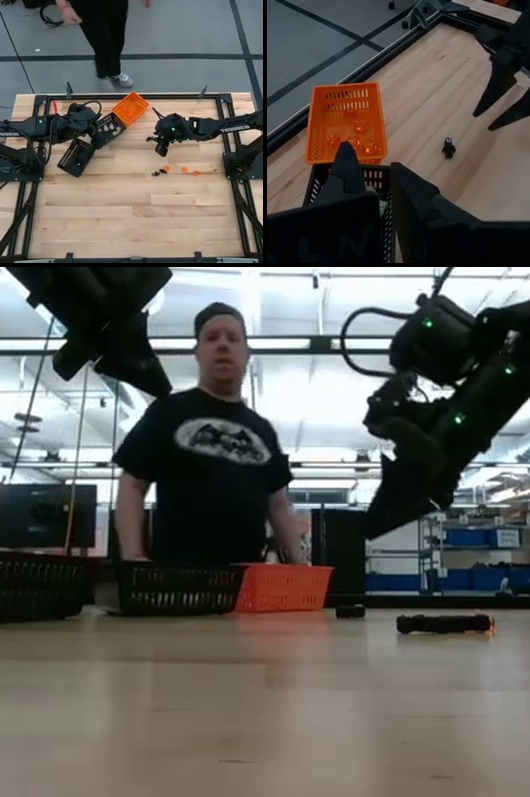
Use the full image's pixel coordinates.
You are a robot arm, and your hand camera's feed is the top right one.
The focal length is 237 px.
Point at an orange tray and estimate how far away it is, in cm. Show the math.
Pixel: (317, 124)
Opposite edges: (308, 123), (384, 122)
Size in the image = sqrt((384 - 308)**2 + (123 - 122)**2) = 76 px
Real size ~ 11.6 cm
Distance = focal length * real size / size in the image = 237 * 11.6 / 76 = 36.2 cm
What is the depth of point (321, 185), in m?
0.328
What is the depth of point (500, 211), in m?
0.332
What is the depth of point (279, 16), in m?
2.437
